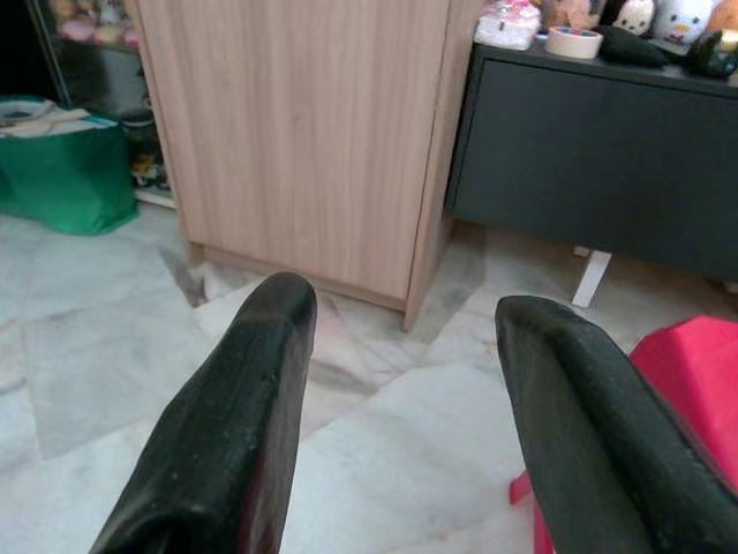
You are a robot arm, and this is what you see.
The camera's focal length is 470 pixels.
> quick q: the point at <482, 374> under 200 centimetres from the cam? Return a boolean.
True
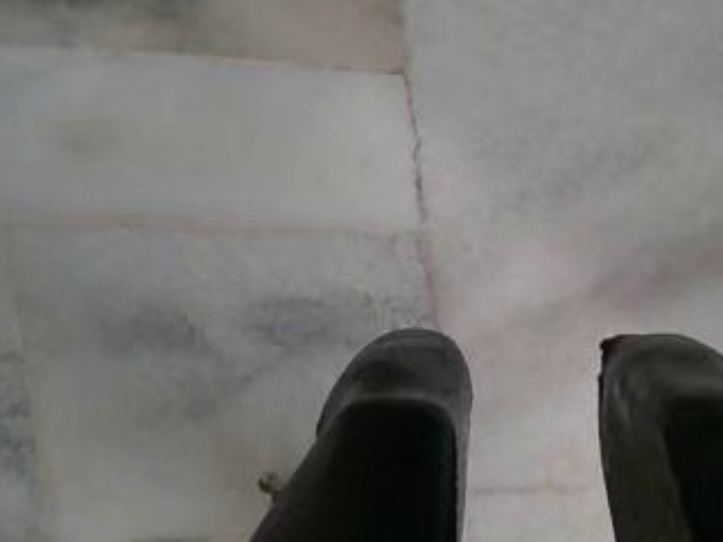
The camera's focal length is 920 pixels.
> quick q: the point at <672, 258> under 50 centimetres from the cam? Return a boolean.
False
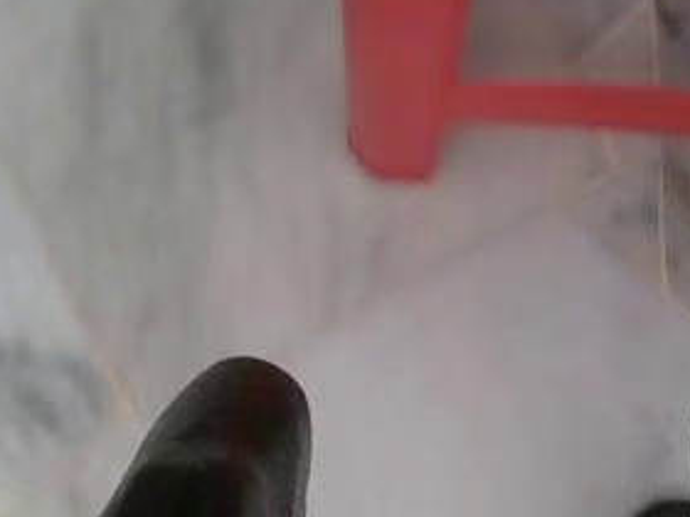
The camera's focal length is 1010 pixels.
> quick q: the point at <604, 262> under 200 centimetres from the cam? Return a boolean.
True
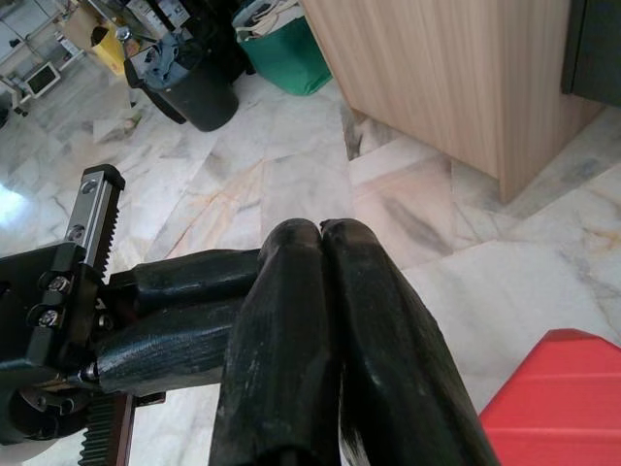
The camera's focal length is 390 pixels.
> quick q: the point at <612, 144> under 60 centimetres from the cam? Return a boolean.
False
